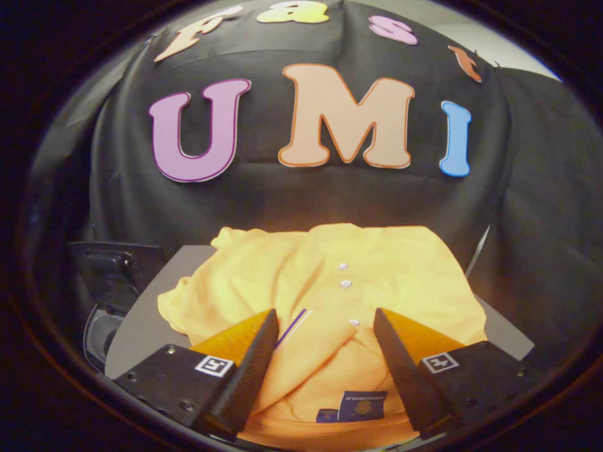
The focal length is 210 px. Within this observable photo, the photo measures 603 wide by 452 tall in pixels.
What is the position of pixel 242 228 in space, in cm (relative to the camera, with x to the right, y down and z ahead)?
(-15.7, 0.8, 53.5)

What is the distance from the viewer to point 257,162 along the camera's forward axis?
460 millimetres

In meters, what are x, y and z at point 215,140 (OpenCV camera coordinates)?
(-0.216, -0.235, 0.430)

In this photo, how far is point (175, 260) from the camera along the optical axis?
262mm

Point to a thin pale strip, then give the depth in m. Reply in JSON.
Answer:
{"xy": [478, 251], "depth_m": 0.683}

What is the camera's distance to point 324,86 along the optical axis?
1.176ft

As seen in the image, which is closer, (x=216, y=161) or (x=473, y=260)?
(x=216, y=161)

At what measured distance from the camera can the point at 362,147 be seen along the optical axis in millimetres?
439

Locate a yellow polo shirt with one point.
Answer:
(325, 276)

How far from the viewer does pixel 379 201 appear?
1.686 feet

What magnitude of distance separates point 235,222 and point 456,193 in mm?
676

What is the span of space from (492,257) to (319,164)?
0.920m

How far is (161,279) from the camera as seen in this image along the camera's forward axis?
211 mm

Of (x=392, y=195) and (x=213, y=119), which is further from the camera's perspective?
(x=392, y=195)

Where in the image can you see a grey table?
(140, 326)

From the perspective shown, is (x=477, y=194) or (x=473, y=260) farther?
(x=473, y=260)

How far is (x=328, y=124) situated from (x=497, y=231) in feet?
2.881

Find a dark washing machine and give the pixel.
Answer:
(107, 295)

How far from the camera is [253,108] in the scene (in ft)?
1.291

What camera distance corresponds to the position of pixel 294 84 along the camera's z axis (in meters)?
0.355

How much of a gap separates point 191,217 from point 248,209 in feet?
0.570
